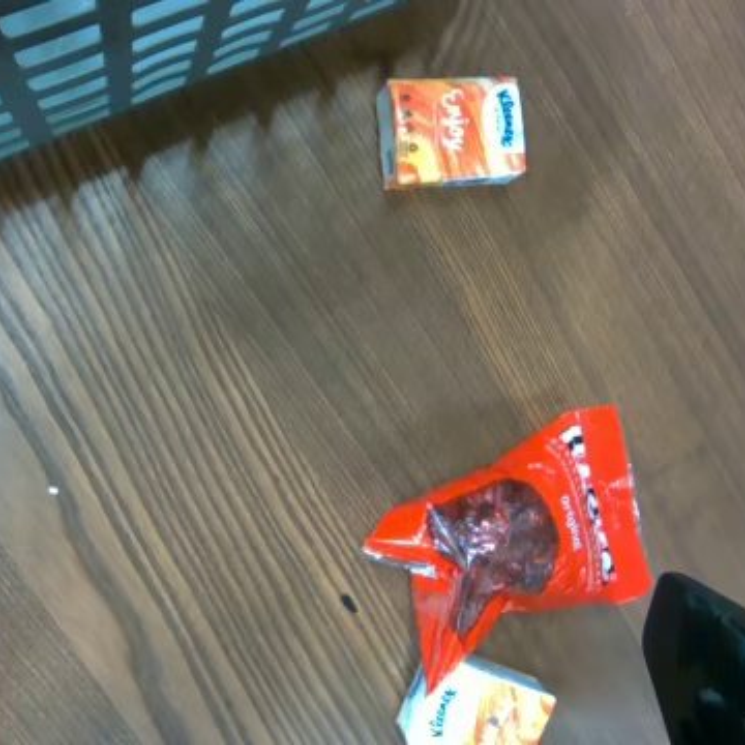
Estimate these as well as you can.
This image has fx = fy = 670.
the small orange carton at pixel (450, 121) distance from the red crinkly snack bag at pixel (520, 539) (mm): 218
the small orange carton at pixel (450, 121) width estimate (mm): 54
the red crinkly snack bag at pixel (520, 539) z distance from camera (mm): 342
